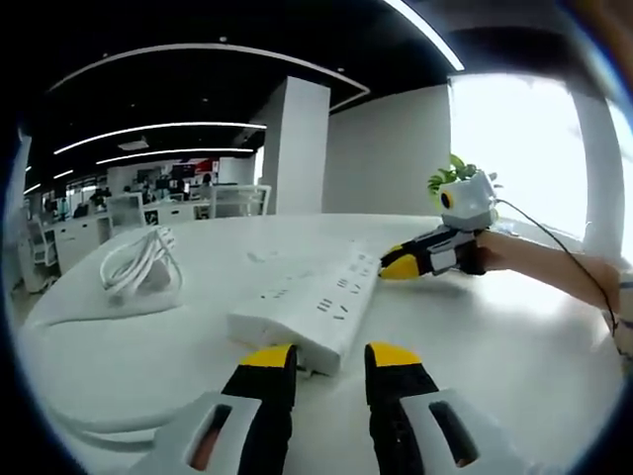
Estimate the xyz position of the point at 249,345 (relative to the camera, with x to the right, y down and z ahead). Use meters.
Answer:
(-0.057, 0.071, 0.139)

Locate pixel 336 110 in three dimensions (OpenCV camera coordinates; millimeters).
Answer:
(174, -2448, 3095)

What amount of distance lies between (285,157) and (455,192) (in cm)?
259.7

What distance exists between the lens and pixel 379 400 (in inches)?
2.52

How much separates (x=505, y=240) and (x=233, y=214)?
1.474 metres

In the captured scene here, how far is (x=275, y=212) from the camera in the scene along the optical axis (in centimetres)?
258.8

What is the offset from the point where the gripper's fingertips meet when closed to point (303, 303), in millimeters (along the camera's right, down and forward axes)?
(-15, -11, 29)

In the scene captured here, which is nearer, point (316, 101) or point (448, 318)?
point (448, 318)

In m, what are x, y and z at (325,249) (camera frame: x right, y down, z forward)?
(-0.002, -0.002, 0.416)

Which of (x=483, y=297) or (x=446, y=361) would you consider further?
(x=483, y=297)

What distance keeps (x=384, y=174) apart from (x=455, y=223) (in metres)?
2.713

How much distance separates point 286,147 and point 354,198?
129.8cm

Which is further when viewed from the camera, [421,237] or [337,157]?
[337,157]

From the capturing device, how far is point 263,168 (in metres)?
2.793

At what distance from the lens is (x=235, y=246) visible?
39.0cm

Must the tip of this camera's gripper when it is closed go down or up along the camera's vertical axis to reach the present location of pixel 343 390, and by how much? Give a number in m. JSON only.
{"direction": "down", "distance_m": 0.036}

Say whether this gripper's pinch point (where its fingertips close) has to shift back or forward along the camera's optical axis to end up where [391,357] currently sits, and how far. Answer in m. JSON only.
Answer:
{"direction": "back", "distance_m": 0.033}

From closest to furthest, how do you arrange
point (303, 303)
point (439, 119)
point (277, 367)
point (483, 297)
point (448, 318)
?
point (277, 367) → point (303, 303) → point (448, 318) → point (483, 297) → point (439, 119)

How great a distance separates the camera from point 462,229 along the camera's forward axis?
0.242 meters

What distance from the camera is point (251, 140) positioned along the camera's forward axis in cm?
432.2

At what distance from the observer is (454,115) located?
1.801 m

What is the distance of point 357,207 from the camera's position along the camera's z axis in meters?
3.152

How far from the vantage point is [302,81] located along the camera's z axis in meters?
2.266

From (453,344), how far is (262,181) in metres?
3.068

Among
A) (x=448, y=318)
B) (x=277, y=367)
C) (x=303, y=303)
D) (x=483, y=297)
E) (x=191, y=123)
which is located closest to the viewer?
(x=277, y=367)

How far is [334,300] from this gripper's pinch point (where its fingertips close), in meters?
0.047

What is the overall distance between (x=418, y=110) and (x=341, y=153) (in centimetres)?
150.2
